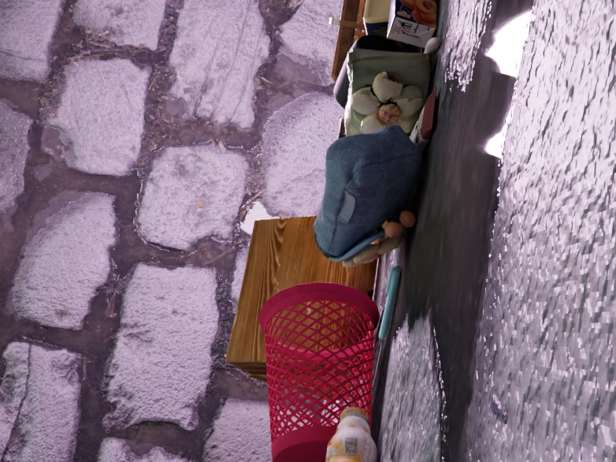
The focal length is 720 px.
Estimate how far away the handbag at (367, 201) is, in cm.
89.0
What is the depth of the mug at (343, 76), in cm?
105.9
